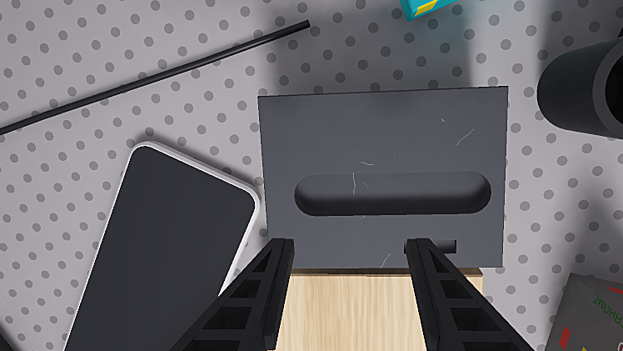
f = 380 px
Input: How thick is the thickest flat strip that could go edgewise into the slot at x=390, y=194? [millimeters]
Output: 17 mm.
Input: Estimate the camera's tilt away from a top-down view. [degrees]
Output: 14°.
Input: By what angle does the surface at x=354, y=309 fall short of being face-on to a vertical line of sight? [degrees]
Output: 0°.
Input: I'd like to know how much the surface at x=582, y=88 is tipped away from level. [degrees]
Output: 89°.
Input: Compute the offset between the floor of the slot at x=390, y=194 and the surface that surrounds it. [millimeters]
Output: 7 mm.
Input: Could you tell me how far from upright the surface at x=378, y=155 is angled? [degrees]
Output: 90°.
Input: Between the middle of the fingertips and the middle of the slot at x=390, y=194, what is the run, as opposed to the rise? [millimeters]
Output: 14 mm.
